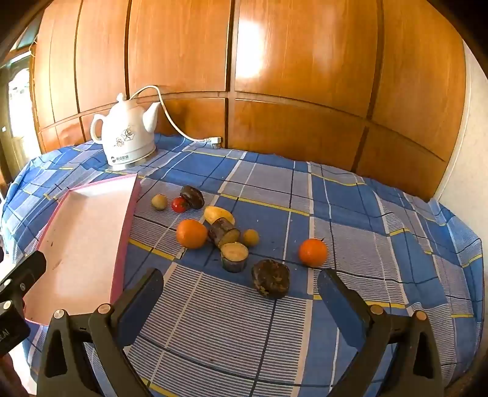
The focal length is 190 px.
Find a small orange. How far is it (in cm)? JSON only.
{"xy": [312, 253], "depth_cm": 22.0}
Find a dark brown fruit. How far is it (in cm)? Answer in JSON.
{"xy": [270, 274], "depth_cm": 19.4}
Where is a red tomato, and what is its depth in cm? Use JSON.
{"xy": [180, 205], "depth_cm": 28.6}
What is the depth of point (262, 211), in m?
0.318
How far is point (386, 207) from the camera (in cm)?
31.5
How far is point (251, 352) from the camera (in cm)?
14.8
